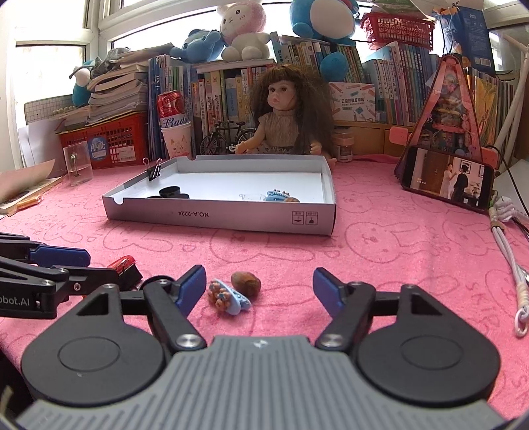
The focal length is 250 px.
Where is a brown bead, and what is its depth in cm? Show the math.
Position in the image: (245, 282)
Opposite edges: (232, 274), (259, 292)
Span in pixels = sqrt((259 - 232)^2 + (292 - 274)^2) = 32 px
Actual span: about 2.4 cm
Distance = focal length * actual span / span in pixels = 250 * 2.4 / 32 = 18.8 cm
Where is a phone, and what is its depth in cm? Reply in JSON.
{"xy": [445, 176], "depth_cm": 31.5}
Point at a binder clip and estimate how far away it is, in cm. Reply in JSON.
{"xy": [153, 172], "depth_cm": 40.3}
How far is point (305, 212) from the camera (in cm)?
24.2
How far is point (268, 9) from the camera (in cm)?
58.9
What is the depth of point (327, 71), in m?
0.517
